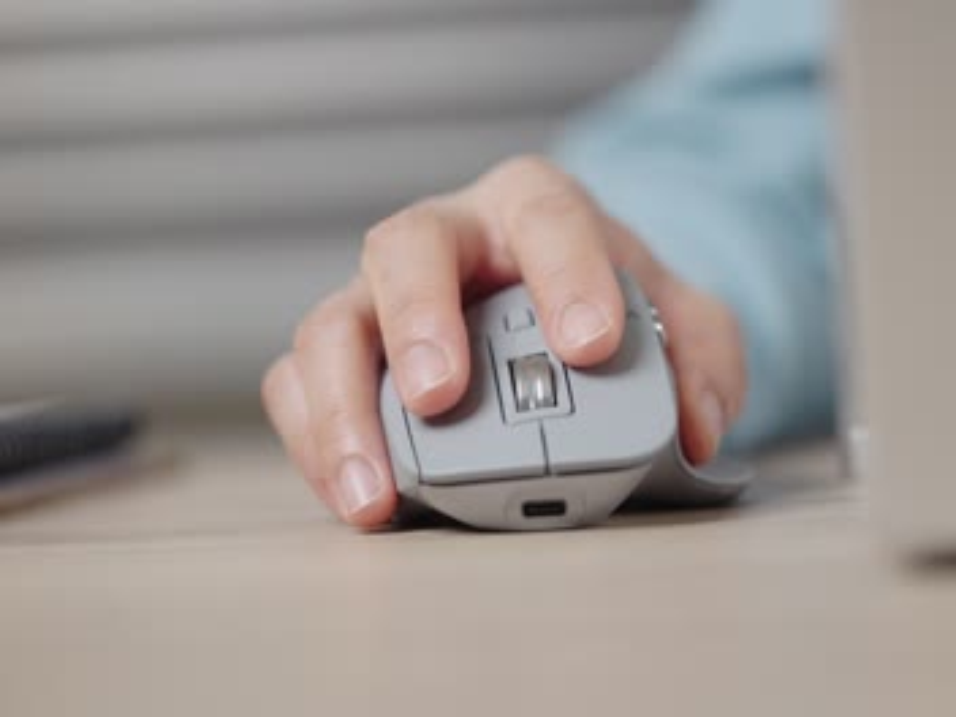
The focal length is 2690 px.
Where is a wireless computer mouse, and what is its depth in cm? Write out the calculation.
Pixel: (552, 430)
Opposite edges: (384, 430), (745, 465)
Apparent size = √((745 - 384)² + (465 - 430)²) = 363 px
True size ≈ 8.4 cm
Depth = focal length × true size / apparent size = 2690 × 8.4 / 363 = 62.2 cm
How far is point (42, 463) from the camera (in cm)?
80.2
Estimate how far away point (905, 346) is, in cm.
48.3
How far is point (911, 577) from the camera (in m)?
0.504
